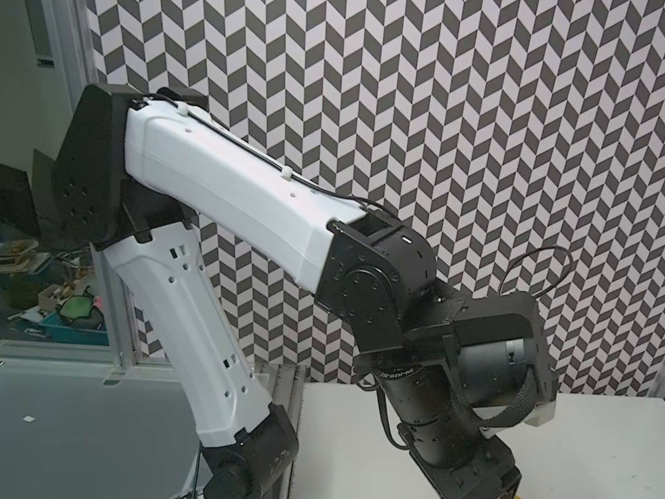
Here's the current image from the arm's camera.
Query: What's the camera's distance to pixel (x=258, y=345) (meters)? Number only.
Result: 0.743
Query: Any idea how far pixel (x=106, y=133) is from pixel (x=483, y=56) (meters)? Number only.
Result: 0.471
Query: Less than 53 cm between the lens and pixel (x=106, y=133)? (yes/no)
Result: Yes
